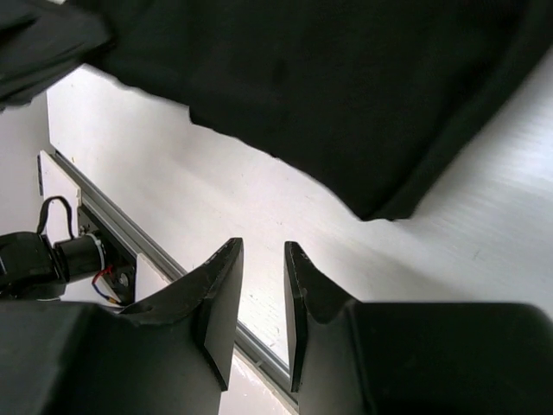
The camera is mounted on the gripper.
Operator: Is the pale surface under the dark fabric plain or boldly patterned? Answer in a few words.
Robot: Plain, without a bold pattern
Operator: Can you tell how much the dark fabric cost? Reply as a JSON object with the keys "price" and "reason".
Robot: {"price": null, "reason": "The photo does not show what the fabric cost."}
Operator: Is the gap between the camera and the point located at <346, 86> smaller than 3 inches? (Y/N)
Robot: N
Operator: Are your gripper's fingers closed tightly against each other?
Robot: No, there is a gap between the two fingers.
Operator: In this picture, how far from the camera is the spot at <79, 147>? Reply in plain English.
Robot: That's 21.3 inches.
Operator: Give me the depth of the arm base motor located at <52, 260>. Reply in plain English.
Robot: The depth is 18.0 inches.
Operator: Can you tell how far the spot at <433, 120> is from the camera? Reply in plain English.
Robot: Close to 6.5 inches.
